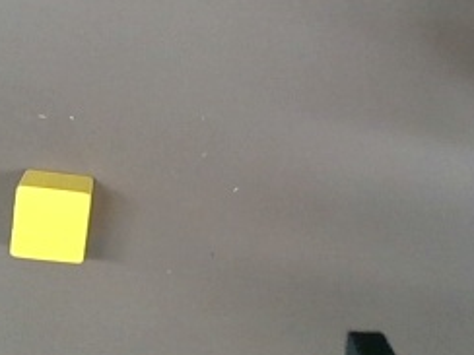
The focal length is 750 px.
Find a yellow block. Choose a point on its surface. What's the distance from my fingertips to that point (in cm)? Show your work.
Where the fingertips would meet: at (132, 350), depth ≈ 16.4 cm
Yellow block: at (53, 200), depth ≈ 49.6 cm
Ahead = object depth - fingertip depth = 49.6 - 16.4 = 33.2 cm
Right of the fingertips ≈ -7.4 cm
Down from the fingertips ≈ 2.2 cm
Distance = sqrt(ahead^2 + right^2 + down^2) = sqrt(33.2^2 + (-7.4)^2 + 2.2^2) = 34.1 cm
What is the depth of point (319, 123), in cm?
55.4
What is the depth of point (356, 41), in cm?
54.9
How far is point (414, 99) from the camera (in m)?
0.555
